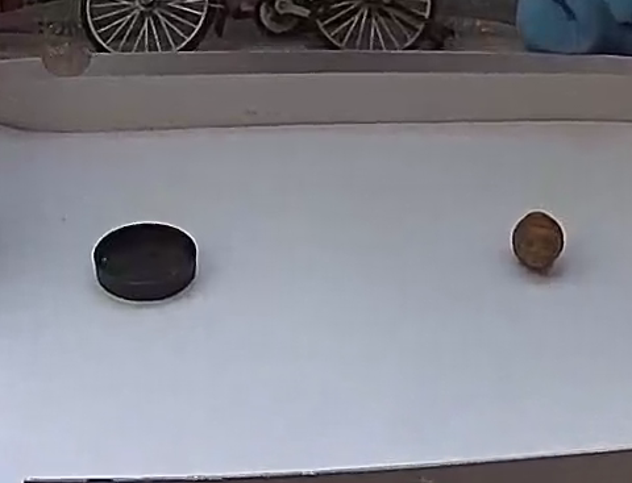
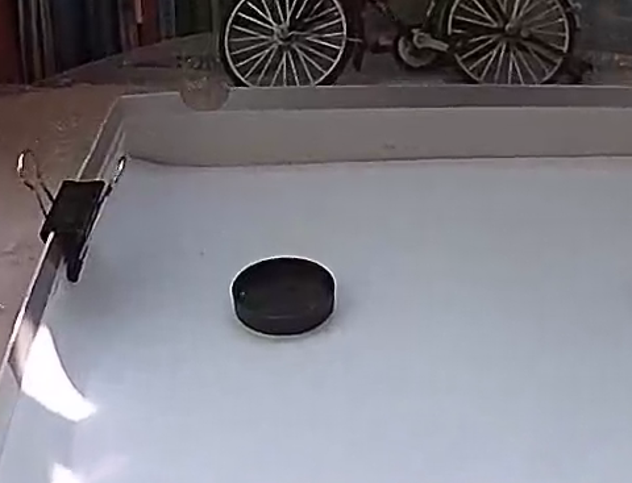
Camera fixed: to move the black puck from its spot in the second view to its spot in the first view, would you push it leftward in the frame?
Yes

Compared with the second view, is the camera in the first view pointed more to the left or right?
Right

